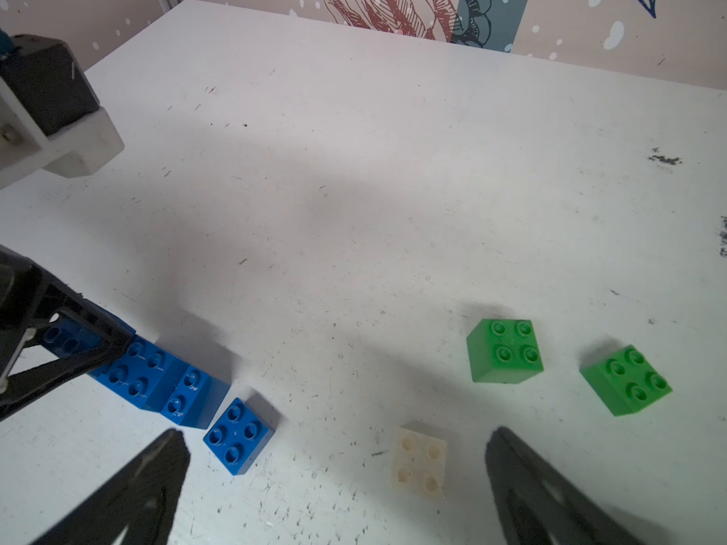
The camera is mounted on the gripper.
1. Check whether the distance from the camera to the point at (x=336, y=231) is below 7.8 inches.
no
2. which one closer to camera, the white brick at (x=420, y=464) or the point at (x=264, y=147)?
the white brick at (x=420, y=464)
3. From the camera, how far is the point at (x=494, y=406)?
8.9 inches
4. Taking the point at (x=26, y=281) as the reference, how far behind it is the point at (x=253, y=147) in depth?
9.8 inches
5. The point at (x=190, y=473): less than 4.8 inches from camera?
no
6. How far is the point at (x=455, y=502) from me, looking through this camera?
7.9 inches
